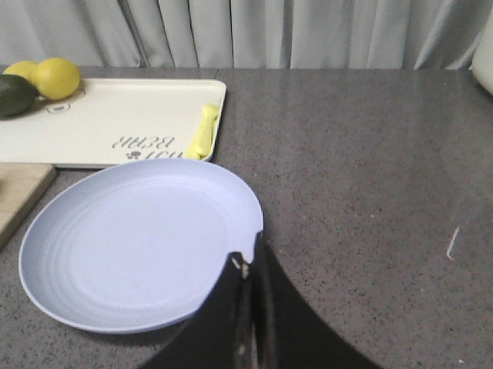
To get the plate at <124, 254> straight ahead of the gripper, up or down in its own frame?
Down
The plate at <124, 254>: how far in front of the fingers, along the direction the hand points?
227 mm
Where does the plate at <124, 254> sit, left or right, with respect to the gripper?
Left
